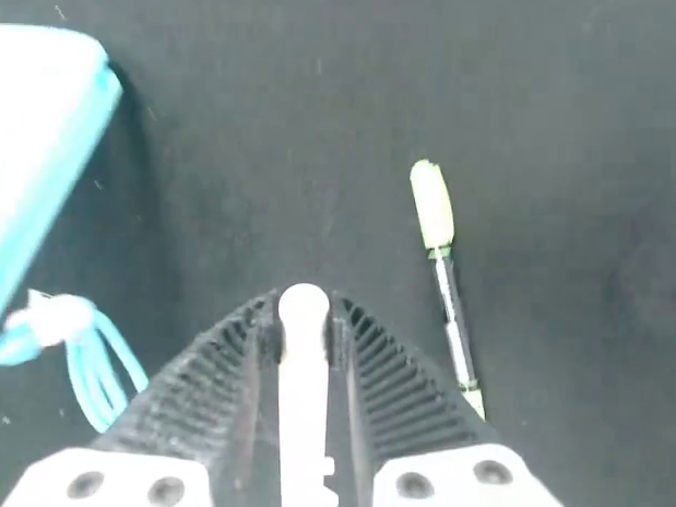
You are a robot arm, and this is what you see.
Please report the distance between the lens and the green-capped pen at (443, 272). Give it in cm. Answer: 24.3cm.
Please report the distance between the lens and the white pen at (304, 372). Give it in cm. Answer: 12.7cm.
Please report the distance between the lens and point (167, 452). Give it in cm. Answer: 8.0cm.
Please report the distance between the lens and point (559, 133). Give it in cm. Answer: 25.7cm.
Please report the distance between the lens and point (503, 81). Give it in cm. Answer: 25.8cm.
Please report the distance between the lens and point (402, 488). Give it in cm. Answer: 7.5cm.
